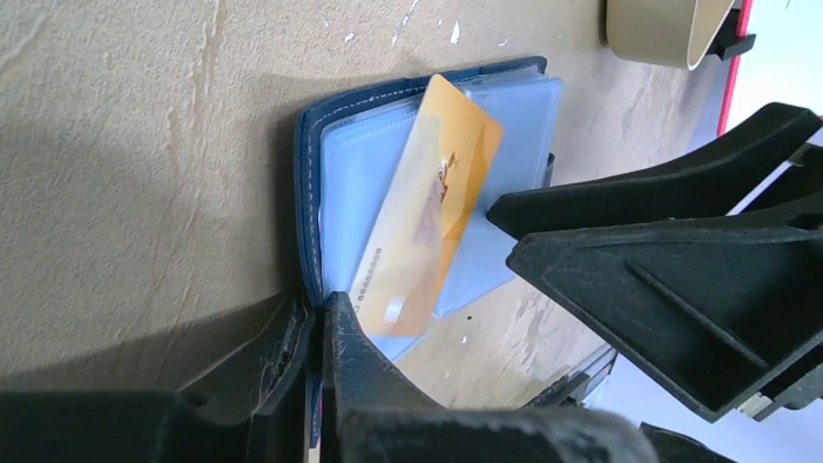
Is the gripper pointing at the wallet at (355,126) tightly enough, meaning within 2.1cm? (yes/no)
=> no
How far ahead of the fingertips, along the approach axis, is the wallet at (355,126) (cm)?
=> 2.5cm
